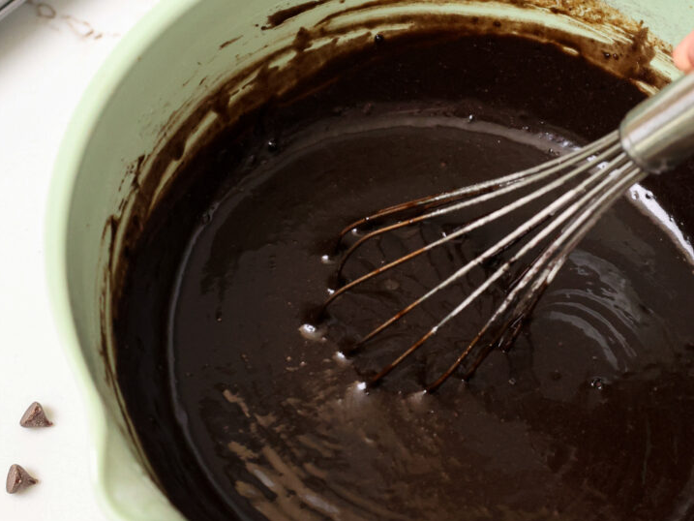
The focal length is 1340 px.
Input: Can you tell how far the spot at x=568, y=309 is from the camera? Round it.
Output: It's about 0.51 m away.
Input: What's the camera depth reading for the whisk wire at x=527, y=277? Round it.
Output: Close to 0.46 m.
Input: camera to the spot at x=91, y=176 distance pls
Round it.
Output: About 0.43 m.
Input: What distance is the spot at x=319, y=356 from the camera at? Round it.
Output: Roughly 0.50 m from the viewpoint.
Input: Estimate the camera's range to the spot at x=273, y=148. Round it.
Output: Maybe 0.54 m.
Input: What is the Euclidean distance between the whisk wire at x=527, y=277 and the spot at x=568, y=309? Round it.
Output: Approximately 0.06 m.
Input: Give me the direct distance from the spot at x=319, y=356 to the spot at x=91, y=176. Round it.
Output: It comes to 0.12 m.
